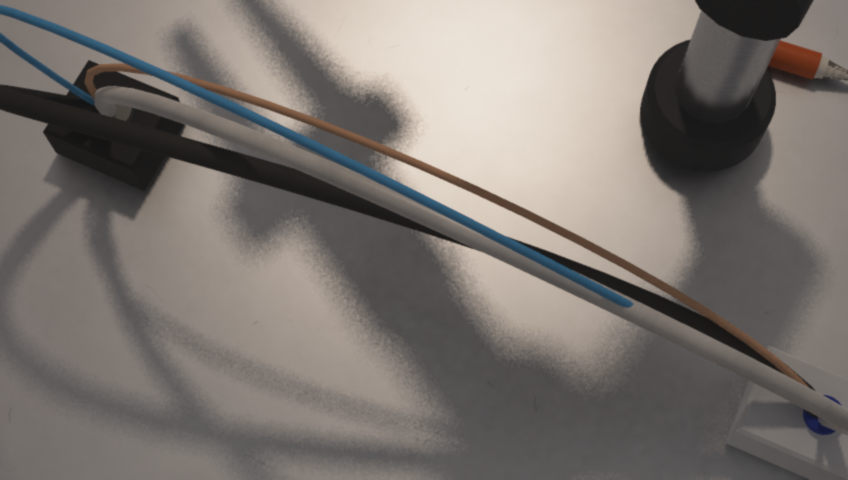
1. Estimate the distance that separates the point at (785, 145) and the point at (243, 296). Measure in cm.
33.1 cm.
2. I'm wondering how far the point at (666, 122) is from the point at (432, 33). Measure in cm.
15.9 cm.
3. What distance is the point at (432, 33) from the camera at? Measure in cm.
78.6 cm.
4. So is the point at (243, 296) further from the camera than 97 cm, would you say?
Nope.
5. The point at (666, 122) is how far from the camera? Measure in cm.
72.4 cm.
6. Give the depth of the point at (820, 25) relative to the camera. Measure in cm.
78.6 cm.
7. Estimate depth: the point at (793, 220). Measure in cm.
73.7 cm.
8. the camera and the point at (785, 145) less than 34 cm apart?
Nope.
